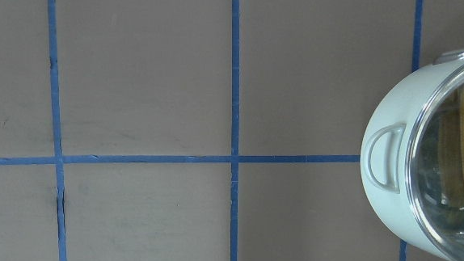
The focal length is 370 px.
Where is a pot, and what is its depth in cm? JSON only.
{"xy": [416, 145], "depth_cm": 38.2}
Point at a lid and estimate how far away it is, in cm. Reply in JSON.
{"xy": [440, 144], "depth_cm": 48.6}
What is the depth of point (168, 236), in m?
0.527
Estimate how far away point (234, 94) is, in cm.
50.5
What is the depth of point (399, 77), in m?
0.504
